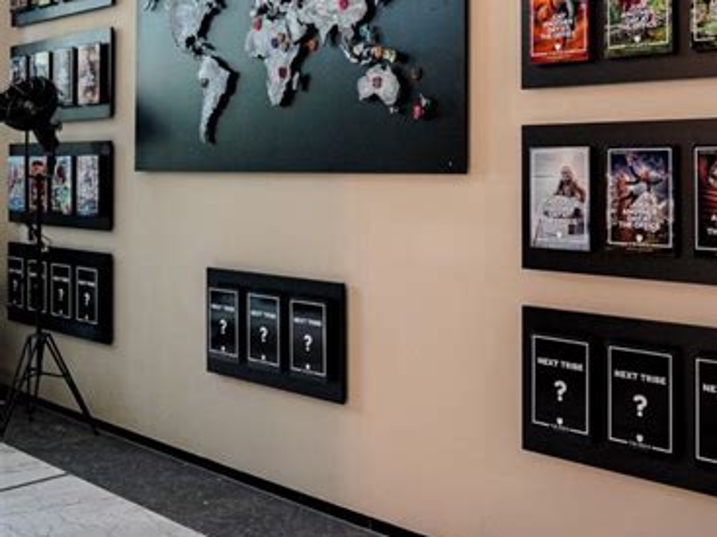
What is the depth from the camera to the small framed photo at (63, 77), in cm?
511.3
